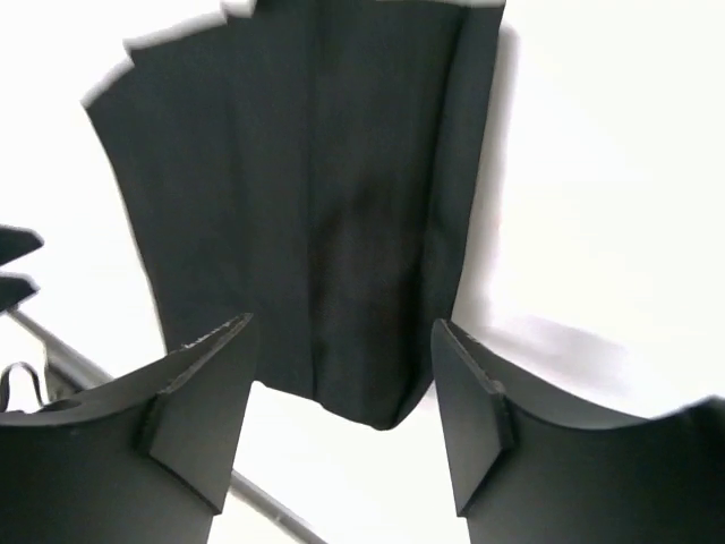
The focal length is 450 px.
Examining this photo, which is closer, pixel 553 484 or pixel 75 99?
pixel 553 484

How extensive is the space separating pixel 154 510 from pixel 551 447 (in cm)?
6.9

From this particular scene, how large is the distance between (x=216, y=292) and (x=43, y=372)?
463mm

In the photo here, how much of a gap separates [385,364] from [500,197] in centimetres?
11.3

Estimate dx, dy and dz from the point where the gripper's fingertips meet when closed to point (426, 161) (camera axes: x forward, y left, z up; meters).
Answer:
(0.067, -0.037, 0.073)

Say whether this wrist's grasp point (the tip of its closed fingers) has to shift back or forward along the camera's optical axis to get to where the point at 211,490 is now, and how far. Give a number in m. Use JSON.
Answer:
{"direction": "back", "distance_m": 0.042}

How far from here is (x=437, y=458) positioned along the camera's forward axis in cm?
29.5

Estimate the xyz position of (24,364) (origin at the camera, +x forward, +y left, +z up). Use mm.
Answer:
(634, 489, -127)

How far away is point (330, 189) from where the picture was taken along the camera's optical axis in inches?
9.57

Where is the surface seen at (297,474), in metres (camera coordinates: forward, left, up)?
(0.382, 0.057, -0.171)

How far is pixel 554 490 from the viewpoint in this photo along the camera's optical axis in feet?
0.201

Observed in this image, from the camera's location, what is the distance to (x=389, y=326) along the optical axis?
9.88 inches

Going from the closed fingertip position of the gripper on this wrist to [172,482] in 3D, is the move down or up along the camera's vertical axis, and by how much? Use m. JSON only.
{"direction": "down", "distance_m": 0.023}

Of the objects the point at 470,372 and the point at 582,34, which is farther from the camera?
the point at 582,34

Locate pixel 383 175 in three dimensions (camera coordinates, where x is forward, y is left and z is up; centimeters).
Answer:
(22.5, -1.1, 5.1)

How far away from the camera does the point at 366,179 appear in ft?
0.754

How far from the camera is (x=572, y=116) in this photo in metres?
0.198

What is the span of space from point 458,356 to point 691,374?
15.4 centimetres

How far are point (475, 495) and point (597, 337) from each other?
0.496 feet

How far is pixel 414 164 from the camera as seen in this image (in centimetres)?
21.8

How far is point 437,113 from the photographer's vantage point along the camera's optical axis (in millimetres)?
208

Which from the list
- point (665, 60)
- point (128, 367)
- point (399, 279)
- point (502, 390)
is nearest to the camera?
point (502, 390)

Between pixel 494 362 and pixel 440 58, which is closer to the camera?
pixel 494 362

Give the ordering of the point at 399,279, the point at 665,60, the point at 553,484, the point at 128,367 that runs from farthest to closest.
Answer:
the point at 128,367
the point at 399,279
the point at 665,60
the point at 553,484

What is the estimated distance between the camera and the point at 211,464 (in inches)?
4.21

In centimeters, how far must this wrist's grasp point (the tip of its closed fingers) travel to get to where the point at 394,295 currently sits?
9.8

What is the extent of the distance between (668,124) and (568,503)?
18.0 cm
